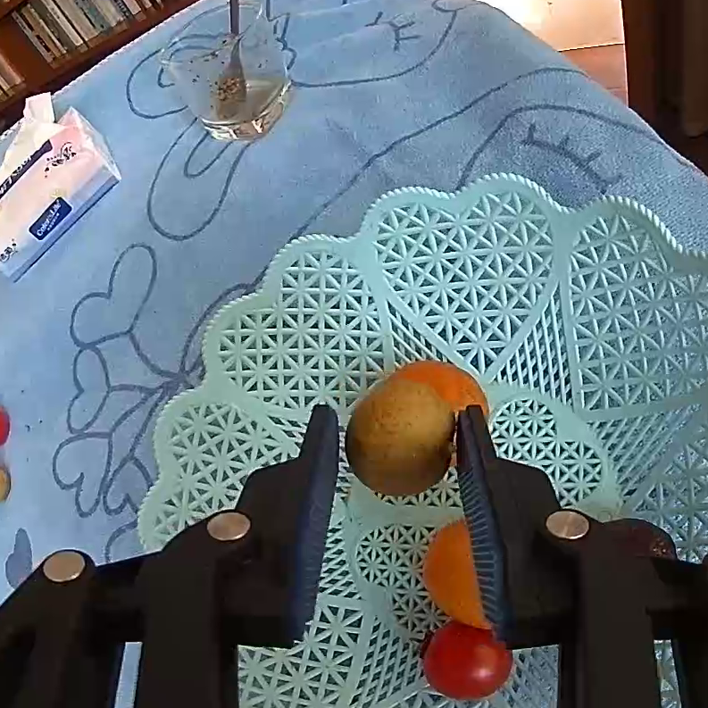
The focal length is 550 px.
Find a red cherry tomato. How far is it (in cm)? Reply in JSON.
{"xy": [465, 662], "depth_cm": 13.8}
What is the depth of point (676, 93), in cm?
97.8
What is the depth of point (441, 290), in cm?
20.7
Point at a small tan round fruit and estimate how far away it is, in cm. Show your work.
Position in the image: (400, 428)
Endpoints: (393, 495), (405, 379)
Apparent span = sqrt((405 - 393)^2 + (495 - 379)^2) = 117 px
True span: about 2.7 cm
Depth = focal length * true span / apparent span = 550 * 2.7 / 117 = 12.7 cm
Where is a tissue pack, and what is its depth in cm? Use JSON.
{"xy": [58, 166], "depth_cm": 34.7}
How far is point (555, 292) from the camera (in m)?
0.188
